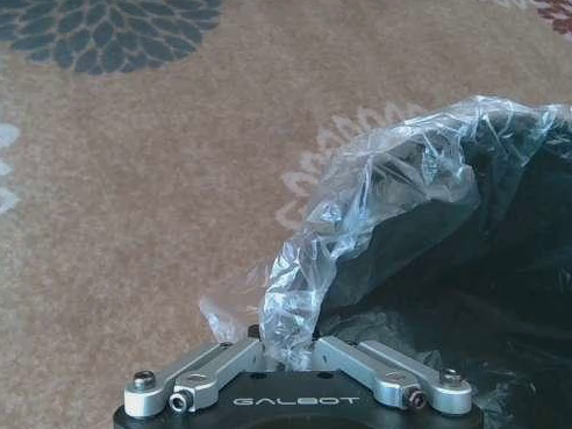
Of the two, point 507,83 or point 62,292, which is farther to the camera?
point 507,83

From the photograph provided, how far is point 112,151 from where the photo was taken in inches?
21.76

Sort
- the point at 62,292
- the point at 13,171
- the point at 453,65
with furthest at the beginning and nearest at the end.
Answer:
the point at 453,65, the point at 13,171, the point at 62,292

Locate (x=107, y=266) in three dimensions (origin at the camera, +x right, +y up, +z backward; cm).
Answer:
(-19.1, -5.6, -47.7)

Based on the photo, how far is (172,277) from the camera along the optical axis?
0.488 metres

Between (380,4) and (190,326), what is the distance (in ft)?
2.209

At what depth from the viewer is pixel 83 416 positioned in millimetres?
399

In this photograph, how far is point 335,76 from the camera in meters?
0.713

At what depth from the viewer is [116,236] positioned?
1.632 feet

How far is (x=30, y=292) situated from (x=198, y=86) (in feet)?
1.150

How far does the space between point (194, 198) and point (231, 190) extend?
4.8cm

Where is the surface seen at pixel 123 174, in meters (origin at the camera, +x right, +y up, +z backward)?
(-0.195, 0.047, -0.540)

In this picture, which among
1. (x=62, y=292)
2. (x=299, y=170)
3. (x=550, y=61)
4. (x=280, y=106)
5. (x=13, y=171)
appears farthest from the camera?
(x=550, y=61)

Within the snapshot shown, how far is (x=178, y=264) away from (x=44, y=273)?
13.8cm

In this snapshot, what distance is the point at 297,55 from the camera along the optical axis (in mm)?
718

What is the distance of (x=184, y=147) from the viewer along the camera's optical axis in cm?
58.1

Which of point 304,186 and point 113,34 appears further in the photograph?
point 113,34

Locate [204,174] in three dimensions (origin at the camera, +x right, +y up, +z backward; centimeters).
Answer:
(-10.2, 4.9, -56.6)

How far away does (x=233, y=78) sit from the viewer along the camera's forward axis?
2.175 ft

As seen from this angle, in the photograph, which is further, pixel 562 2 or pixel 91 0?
pixel 562 2

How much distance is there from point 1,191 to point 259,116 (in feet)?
1.095

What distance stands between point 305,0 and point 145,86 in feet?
1.127

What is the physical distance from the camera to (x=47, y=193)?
0.505 metres
